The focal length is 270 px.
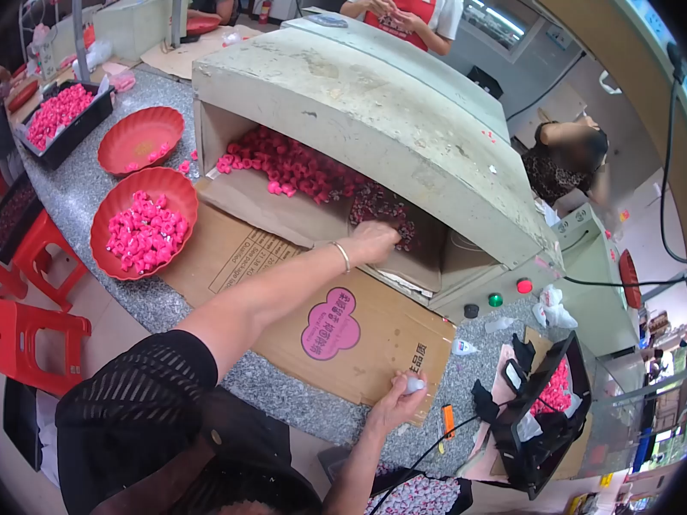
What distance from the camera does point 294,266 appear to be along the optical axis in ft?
1.216

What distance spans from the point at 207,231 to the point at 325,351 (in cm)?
31.6

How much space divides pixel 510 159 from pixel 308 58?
40.0 centimetres

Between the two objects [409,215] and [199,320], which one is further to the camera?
[409,215]

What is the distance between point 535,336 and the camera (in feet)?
2.034

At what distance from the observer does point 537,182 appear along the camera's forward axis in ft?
3.667

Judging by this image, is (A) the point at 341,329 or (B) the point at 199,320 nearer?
(B) the point at 199,320

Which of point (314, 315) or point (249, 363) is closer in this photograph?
point (249, 363)

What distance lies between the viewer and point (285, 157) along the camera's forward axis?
0.550 meters

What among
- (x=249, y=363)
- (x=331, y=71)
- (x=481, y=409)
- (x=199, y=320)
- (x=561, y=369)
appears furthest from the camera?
(x=561, y=369)

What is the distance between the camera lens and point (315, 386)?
419 mm

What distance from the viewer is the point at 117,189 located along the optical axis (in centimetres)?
39.0

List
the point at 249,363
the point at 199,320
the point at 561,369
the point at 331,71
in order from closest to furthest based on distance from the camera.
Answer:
the point at 199,320
the point at 331,71
the point at 249,363
the point at 561,369

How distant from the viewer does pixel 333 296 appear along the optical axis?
49.2 cm

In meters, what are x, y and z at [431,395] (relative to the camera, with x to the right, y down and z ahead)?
(0.183, 0.282, 0.468)

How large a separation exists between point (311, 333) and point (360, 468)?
0.259 metres

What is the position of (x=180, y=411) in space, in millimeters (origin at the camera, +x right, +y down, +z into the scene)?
(-122, 118, 147)

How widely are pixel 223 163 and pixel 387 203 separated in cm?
38.5

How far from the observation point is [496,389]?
1.693 feet

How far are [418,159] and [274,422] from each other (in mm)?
555

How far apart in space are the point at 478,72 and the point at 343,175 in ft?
9.260

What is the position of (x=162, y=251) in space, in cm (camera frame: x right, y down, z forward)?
(-30.7, -0.9, 37.3)

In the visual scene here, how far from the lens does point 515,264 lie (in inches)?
13.61
